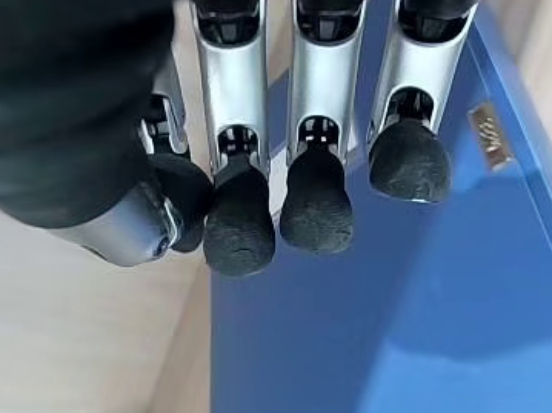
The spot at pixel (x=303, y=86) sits thirteen centimetres from the camera.
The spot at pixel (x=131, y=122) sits seven centimetres from the camera.
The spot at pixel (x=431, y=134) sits thirteen centimetres from the camera.
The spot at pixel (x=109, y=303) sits forty-two centimetres from the camera.
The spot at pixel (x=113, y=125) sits six centimetres from the camera.
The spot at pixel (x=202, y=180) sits twelve centimetres from the camera.
